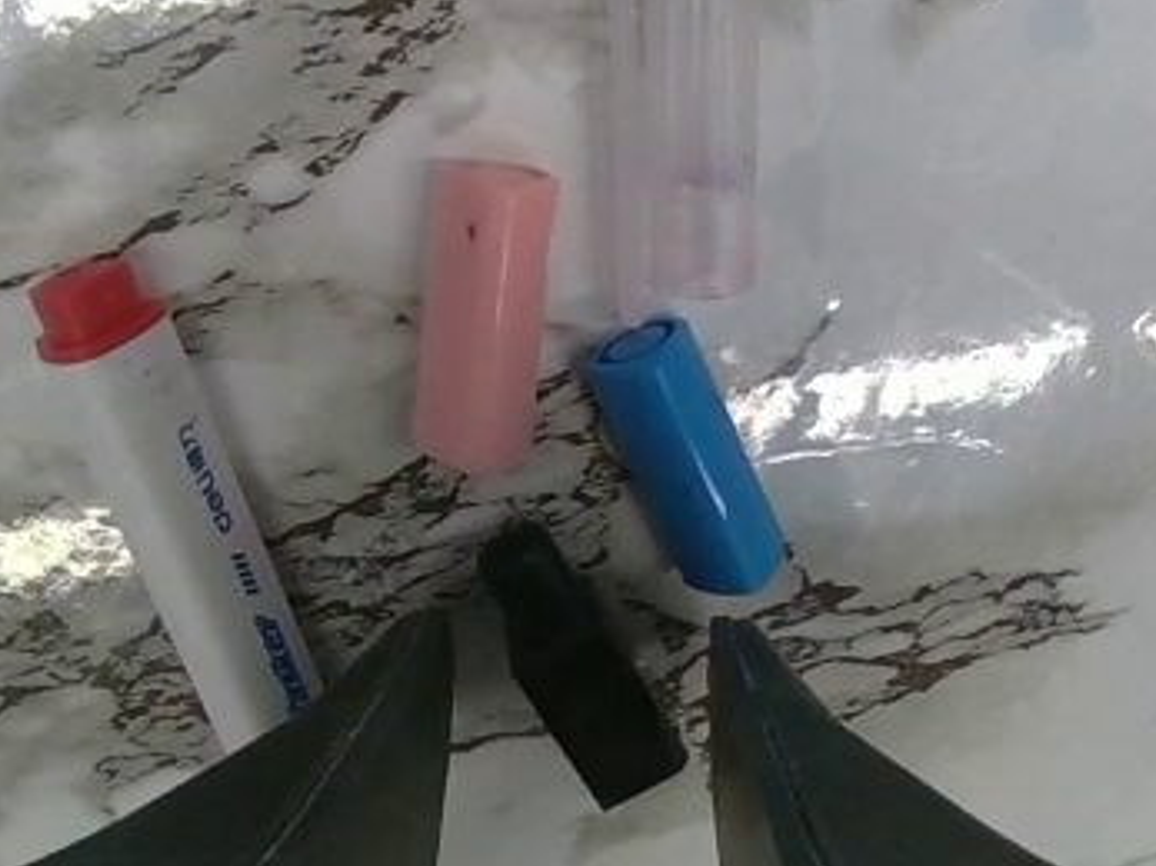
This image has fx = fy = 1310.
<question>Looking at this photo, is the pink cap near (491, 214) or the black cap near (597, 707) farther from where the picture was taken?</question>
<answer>black cap</answer>
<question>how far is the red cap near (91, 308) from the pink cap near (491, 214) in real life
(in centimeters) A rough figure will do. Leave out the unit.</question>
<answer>4</answer>
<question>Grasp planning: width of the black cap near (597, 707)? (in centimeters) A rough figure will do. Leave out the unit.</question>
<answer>1</answer>
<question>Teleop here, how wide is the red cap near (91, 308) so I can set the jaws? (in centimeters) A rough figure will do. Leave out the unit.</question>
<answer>1</answer>
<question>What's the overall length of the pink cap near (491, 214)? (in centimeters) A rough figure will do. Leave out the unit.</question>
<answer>3</answer>
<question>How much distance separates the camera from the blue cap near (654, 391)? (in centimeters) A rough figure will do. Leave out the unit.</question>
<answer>14</answer>
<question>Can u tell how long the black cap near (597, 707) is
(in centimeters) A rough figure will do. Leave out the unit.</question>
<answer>3</answer>
